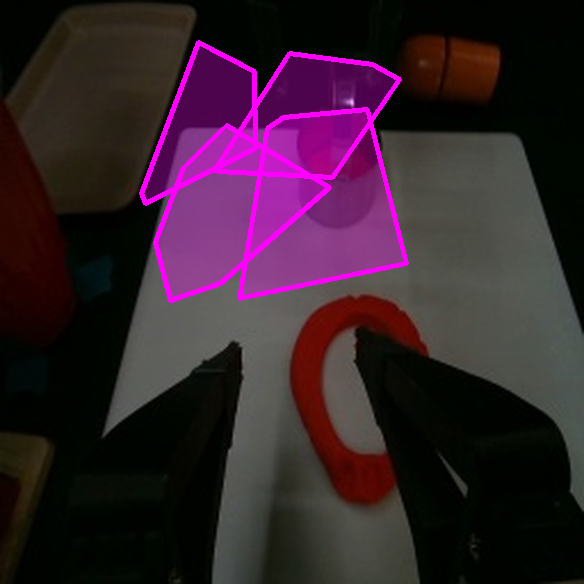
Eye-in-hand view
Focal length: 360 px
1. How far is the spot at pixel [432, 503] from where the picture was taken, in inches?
In camera coordinates, the spot at pixel [432, 503] has a depth of 4.1 inches.
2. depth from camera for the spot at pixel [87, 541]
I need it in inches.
The distance from the camera to the spot at pixel [87, 541] is 2.7 inches.
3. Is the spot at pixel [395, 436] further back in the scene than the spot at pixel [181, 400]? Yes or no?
Yes.
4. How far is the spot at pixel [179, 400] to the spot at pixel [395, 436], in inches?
The Euclidean distance from the spot at pixel [179, 400] to the spot at pixel [395, 436] measures 2.7 inches.
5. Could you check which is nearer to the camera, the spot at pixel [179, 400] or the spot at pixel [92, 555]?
Of the spot at pixel [179, 400] and the spot at pixel [92, 555], nearest the camera position is the spot at pixel [92, 555].
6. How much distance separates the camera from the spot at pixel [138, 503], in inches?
Looking through the camera, the spot at pixel [138, 503] is about 2.7 inches away.
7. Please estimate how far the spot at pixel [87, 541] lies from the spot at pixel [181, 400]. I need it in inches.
Measured in 3D, the distance from the spot at pixel [87, 541] to the spot at pixel [181, 400] is 1.3 inches.
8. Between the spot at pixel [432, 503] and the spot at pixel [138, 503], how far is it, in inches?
The estimated distance from the spot at pixel [432, 503] to the spot at pixel [138, 503] is 3.2 inches.
